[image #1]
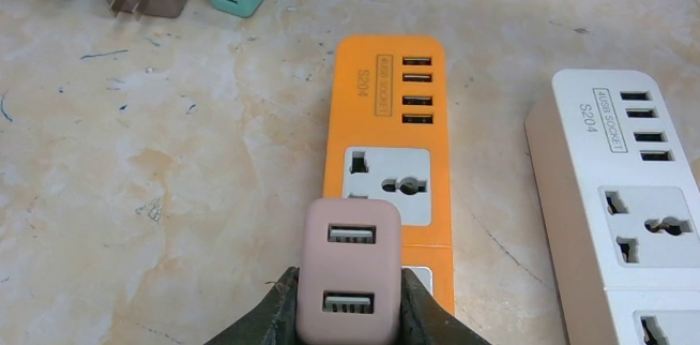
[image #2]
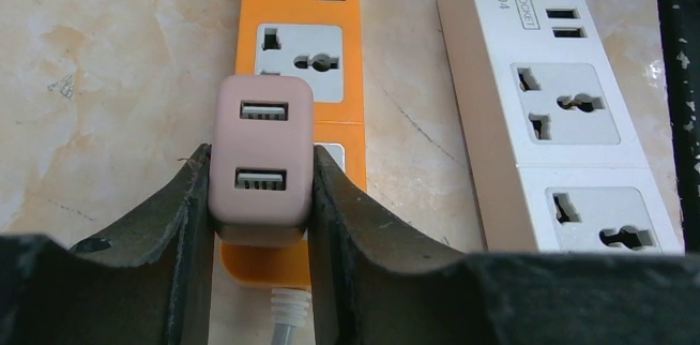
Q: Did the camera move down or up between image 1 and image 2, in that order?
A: down
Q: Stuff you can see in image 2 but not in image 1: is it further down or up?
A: down
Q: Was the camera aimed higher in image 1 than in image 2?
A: yes
